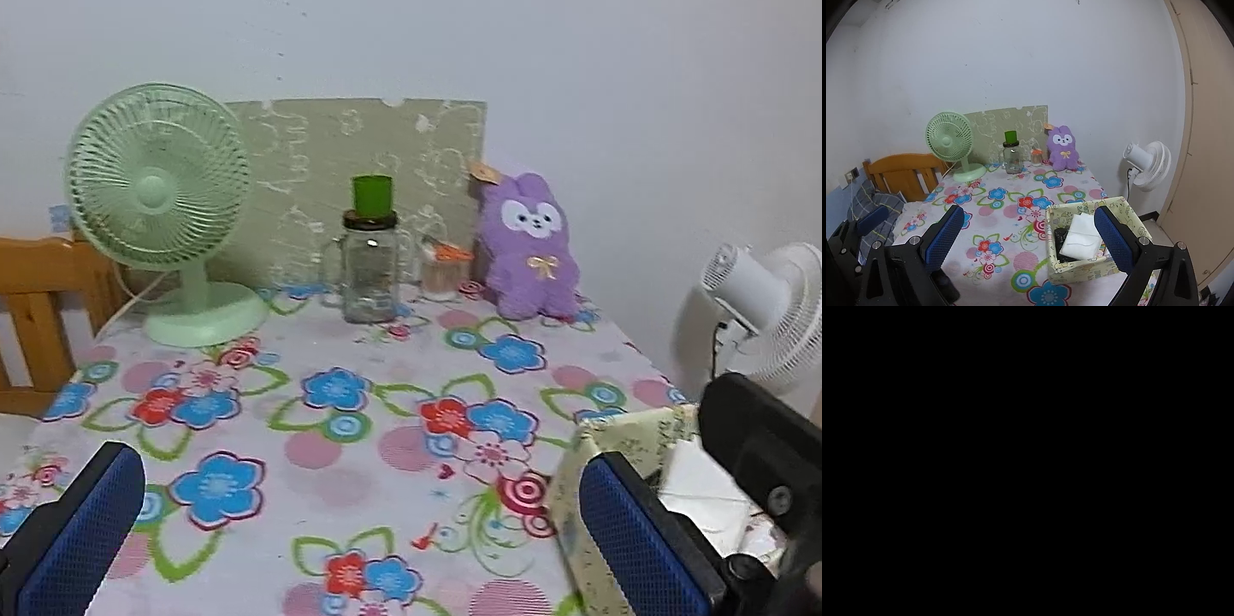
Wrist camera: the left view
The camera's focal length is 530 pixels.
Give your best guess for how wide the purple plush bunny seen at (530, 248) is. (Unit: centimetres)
13.6 cm
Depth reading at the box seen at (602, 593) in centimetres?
26.3 cm
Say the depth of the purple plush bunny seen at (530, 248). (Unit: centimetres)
69.4 cm
